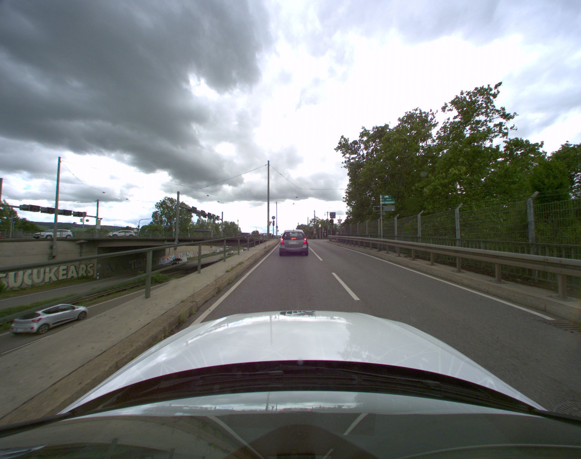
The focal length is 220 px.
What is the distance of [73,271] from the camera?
33.9 metres

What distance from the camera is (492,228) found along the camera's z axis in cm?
679

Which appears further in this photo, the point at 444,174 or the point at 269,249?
the point at 269,249

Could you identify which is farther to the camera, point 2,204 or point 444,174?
point 2,204

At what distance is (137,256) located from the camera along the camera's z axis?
1881 inches

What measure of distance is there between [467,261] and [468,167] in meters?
7.97

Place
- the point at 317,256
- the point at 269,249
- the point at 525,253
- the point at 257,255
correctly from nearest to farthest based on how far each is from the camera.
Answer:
the point at 525,253
the point at 257,255
the point at 317,256
the point at 269,249

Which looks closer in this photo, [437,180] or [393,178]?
[437,180]

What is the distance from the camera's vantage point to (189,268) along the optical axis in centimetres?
4237

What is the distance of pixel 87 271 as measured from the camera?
119 ft

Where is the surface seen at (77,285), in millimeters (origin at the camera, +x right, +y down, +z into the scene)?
(-30747, 8056, 30824)

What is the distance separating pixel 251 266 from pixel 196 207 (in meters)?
38.6

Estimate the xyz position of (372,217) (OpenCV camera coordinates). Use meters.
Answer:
(7.39, -1.01, 20.56)

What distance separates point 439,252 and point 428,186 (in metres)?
6.27

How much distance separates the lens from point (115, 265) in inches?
1634

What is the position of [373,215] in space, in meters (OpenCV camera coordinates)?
(7.23, -1.13, 19.95)

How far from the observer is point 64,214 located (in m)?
49.1

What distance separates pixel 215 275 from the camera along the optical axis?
251 inches

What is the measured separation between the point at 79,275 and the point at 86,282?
10.9 feet

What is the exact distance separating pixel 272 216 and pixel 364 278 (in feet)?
96.3

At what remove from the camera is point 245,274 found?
291 inches

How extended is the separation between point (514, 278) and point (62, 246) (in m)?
48.2

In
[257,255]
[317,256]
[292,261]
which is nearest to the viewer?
[292,261]
